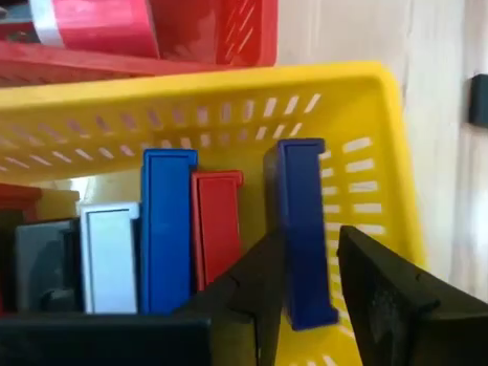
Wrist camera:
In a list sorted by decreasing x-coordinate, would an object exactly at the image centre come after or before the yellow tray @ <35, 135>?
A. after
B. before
B
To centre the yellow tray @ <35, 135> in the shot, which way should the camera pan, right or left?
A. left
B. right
A
